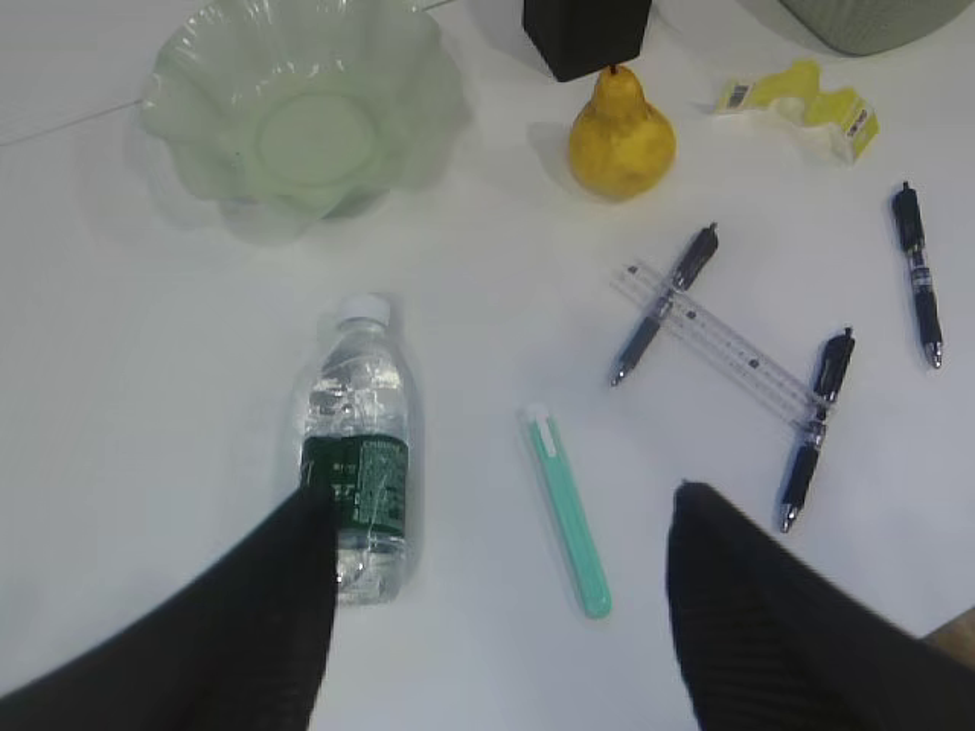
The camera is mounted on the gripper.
How much left-right adjustment before the fingers are lined up with the bottle at (x=357, y=422) (mm)?

77 mm left

aligned with the pear within 47 mm? Answer yes or no.

No

What's the remaining forward stroke to the bottle at (x=357, y=422) (mm)?

267 mm

What is the distance between the camera and the pear (mm)?

499 mm

